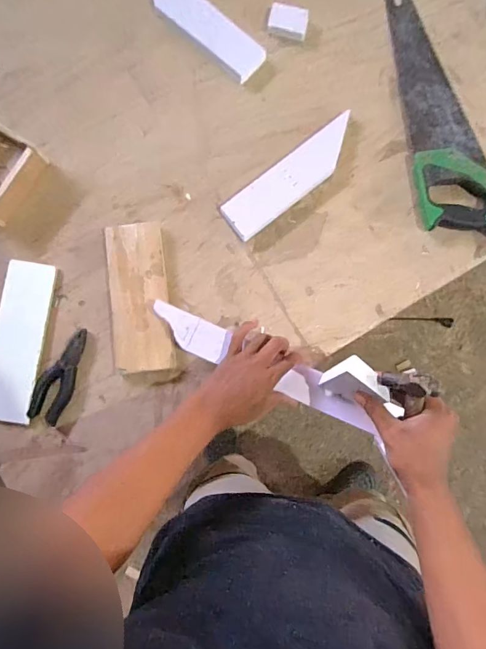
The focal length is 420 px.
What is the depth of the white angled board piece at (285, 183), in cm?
65.9
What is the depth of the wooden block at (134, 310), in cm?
63.4
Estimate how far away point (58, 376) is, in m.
0.629
